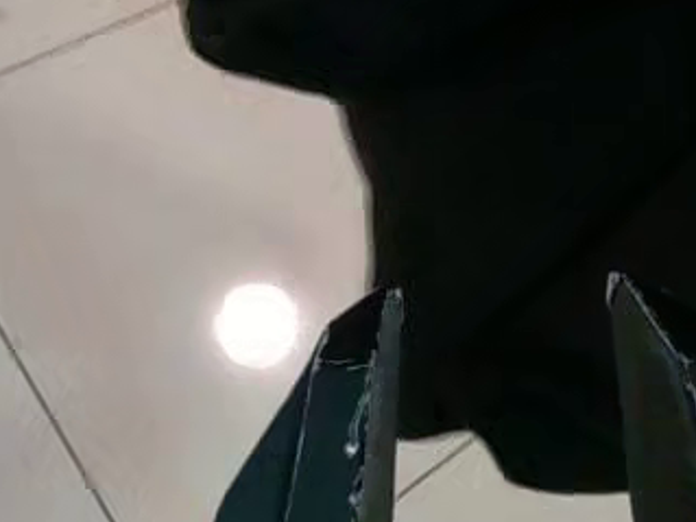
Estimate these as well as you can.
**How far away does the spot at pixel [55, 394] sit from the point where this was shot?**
751 millimetres

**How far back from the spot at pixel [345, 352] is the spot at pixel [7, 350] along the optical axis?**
666 millimetres

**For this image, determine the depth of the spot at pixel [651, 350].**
92 millimetres

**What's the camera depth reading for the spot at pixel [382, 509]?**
85 millimetres

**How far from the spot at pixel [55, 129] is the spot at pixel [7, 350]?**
204 millimetres

